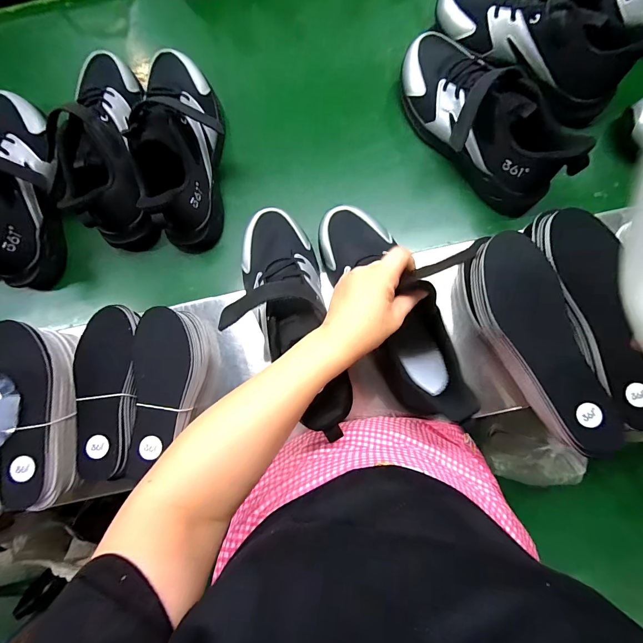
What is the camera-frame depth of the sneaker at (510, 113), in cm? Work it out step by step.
Opposite edges: (423, 32), (575, 175)
True size across the line of sight ≈ 28.1 cm
Apparent size = √((575 − 423)² + (175 − 32)²) = 209 px
Focal length ≈ 330 px
Distance = focal length × true size ÷ apparent size = 330 × 28.1 ÷ 209 = 44.4 cm
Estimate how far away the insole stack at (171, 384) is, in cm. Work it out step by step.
Opposite edges: (154, 307), (141, 478)
True size across the line of sight ≈ 22.4 cm
Apparent size = √((154 − 141)² + (478 − 307)²) = 171 px
Distance = focal length × true size ÷ apparent size = 330 × 22.4 ÷ 171 = 43.2 cm
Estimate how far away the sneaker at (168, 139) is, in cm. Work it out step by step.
Opposite edges: (176, 50), (173, 244)
True size across the line of sight ≈ 27.7 cm
Apparent size = √((176 − 173)² + (244 − 50)²) = 194 px
Distance = focal length × true size ÷ apparent size = 330 × 27.7 ÷ 194 = 47.1 cm
